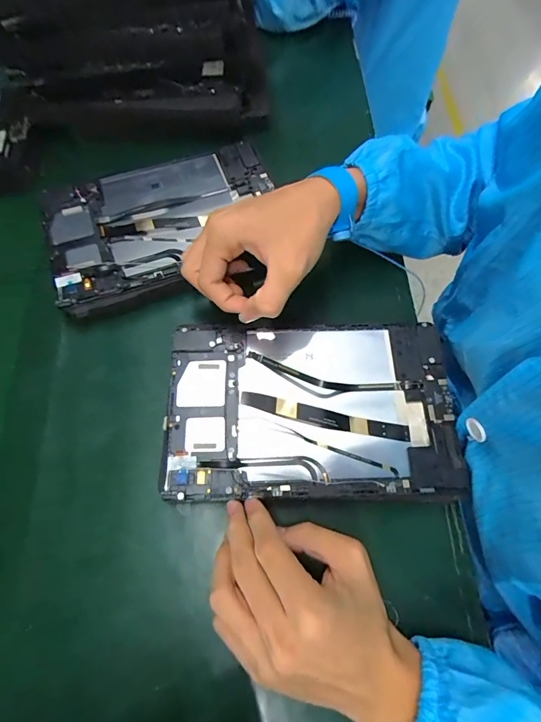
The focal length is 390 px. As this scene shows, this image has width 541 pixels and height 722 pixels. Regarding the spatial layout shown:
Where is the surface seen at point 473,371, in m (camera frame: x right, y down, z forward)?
(0.152, 0.008, 0.289)

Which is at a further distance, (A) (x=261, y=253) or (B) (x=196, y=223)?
(B) (x=196, y=223)

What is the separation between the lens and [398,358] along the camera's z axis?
342 millimetres

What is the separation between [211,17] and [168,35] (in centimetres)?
5.0

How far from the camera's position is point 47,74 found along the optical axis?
405 mm

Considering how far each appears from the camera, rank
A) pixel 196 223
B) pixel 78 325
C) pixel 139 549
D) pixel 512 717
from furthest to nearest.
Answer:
pixel 196 223, pixel 78 325, pixel 139 549, pixel 512 717

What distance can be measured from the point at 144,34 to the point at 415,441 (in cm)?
46.9

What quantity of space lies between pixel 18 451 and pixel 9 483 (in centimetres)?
2.6

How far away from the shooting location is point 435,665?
0.795 feet

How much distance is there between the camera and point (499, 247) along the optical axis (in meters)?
0.28

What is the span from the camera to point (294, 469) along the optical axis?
310 millimetres

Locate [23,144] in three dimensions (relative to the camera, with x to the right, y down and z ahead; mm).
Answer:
(-283, -248, 444)

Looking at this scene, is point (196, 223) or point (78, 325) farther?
point (196, 223)

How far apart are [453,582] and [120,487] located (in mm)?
279

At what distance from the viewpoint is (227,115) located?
1.460 feet

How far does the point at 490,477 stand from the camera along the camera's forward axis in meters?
0.28

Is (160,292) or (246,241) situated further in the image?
(160,292)

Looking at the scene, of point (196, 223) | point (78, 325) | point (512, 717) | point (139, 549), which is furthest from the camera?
point (196, 223)

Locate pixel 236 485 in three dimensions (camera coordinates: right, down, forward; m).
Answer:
(-0.027, 0.097, 0.303)

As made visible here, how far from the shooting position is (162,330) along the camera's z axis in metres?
0.37

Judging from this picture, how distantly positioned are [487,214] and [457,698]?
0.31 metres

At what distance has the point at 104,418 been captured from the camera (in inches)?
13.68

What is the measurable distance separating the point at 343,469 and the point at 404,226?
0.749 ft
